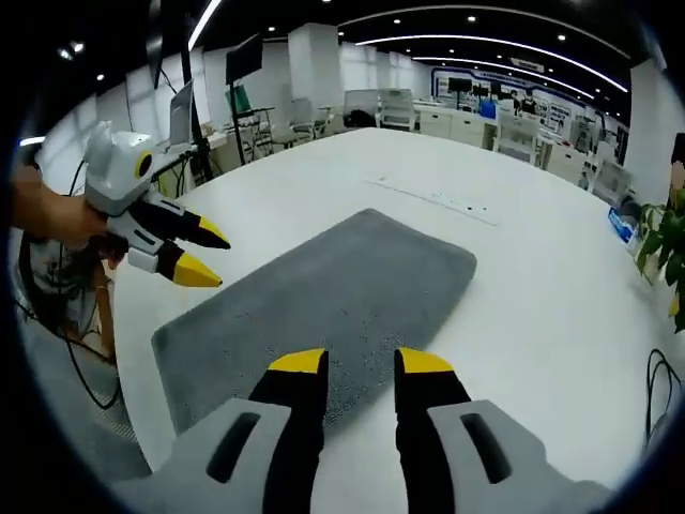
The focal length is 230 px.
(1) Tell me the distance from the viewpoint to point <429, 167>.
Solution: 541 millimeters
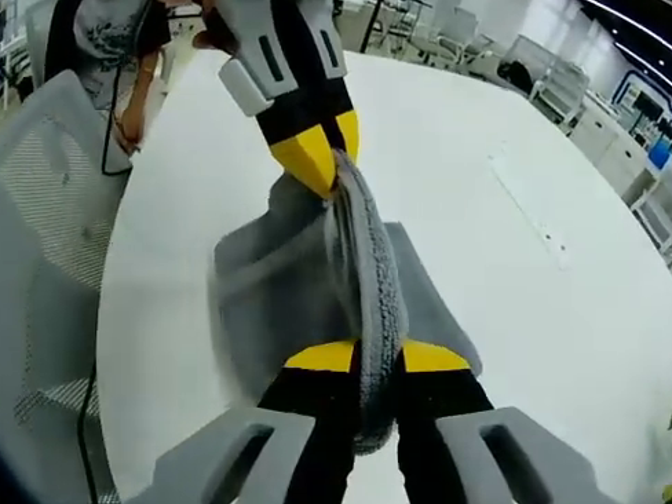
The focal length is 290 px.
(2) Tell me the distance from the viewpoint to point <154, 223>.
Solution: 267 millimeters
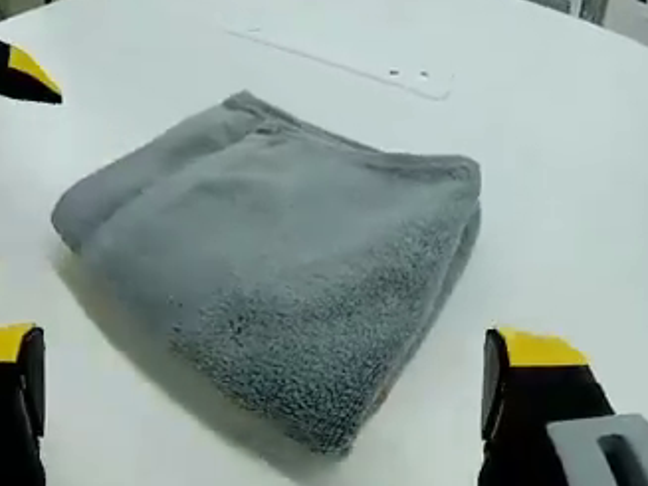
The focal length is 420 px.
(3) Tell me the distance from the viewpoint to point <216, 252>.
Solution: 183 millimeters
